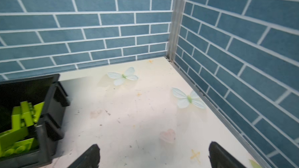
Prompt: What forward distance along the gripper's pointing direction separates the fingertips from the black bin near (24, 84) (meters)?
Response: 0.180 m.

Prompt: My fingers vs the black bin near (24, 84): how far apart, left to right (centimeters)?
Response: 30.0 cm left.

